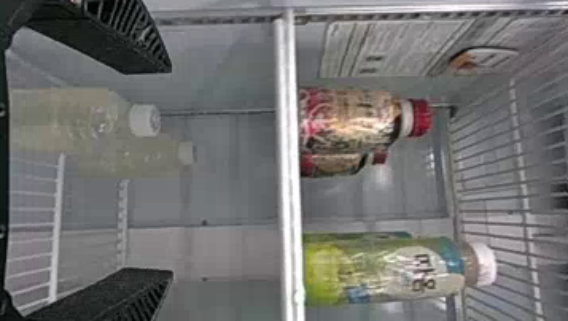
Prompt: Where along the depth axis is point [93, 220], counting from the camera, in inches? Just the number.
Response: 20.7

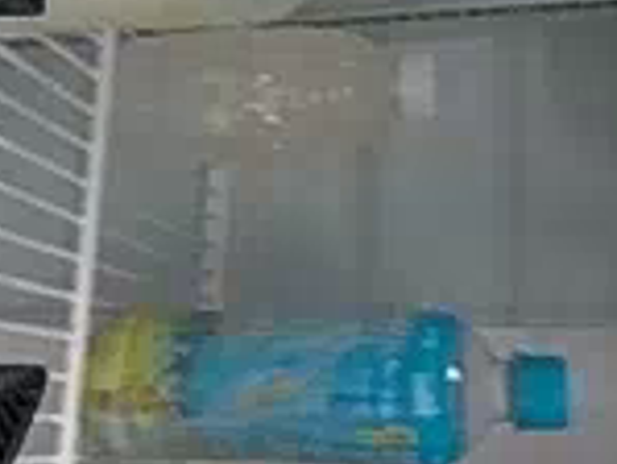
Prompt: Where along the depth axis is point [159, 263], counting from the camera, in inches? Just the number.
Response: 21.3

